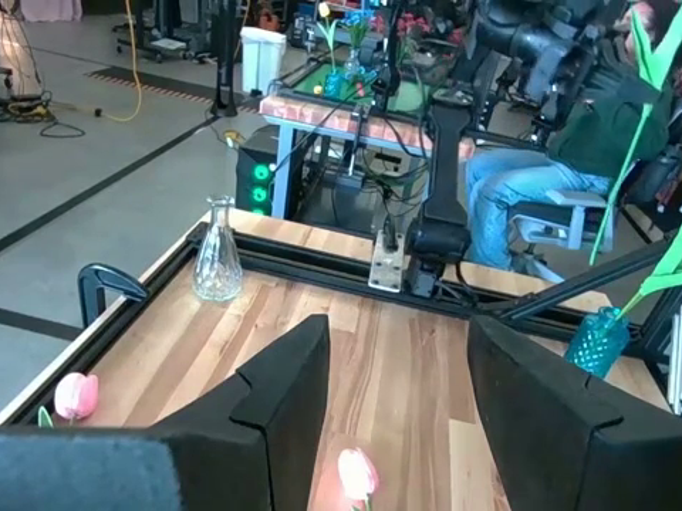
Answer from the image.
Q1. Looking at this photo, what's the depth of the teal vase near x=598, y=341?
A1. Roughly 54 cm from the viewpoint.

Q2. how far away is the spot at pixel x=266, y=189 from the camera in this shot
A2. It's roughly 229 cm from the lens.

Q3. Depth check: is the spot at pixel x=348, y=80 in front of the spot at pixel x=316, y=271 from the camera's point of view?
A3. no

Q4. Any idea how far the spot at pixel x=242, y=195 is from the teal vase near x=598, y=341?
A4. Somewhere around 207 cm.

Q5. Range to the spot at pixel x=550, y=297?
A5. That's 67 cm.

Q6. Farther one, the spot at pixel x=561, y=230 or the spot at pixel x=242, y=195?
A6. It would be the spot at pixel x=242, y=195.

